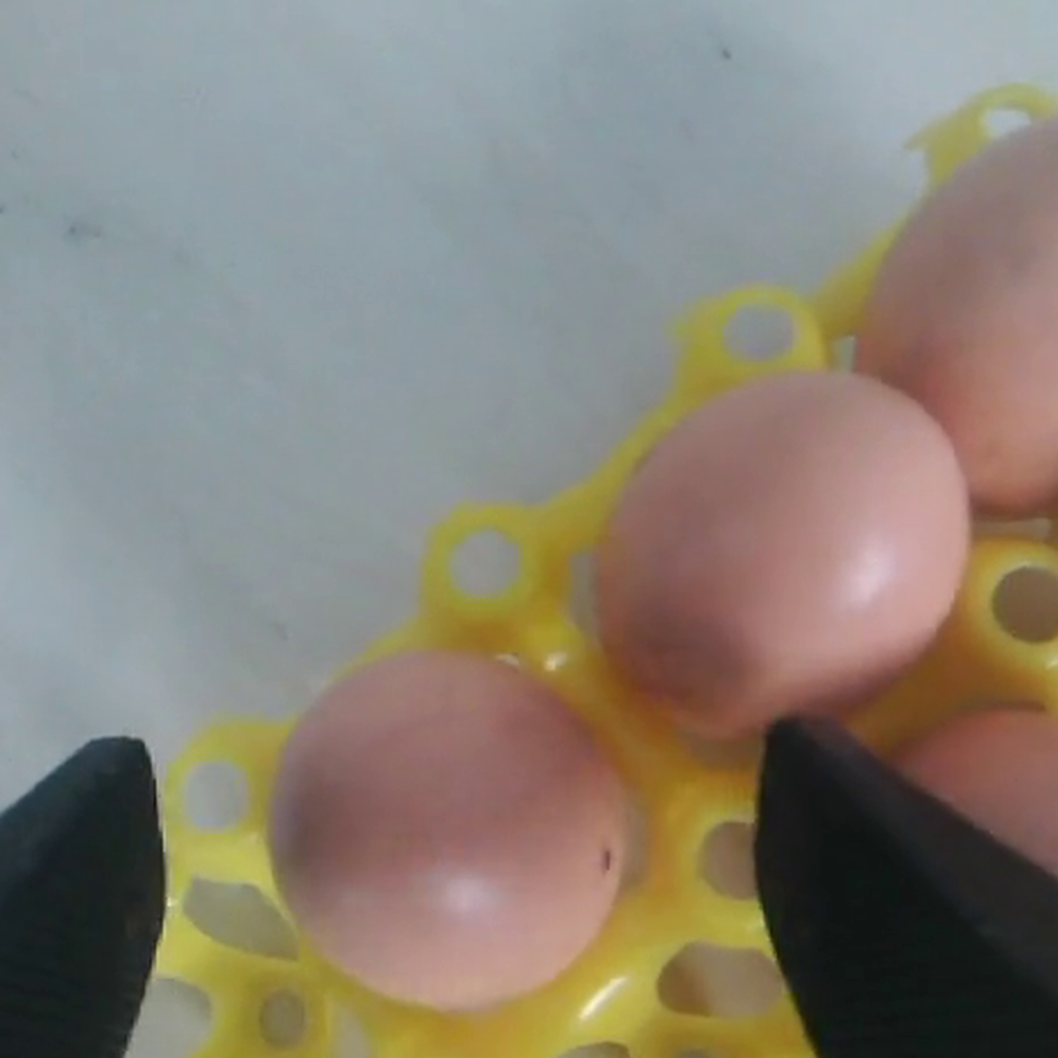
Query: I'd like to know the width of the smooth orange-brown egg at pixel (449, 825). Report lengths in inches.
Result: About 1.6 inches.
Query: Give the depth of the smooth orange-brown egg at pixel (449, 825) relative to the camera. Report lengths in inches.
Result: About 4.8 inches.
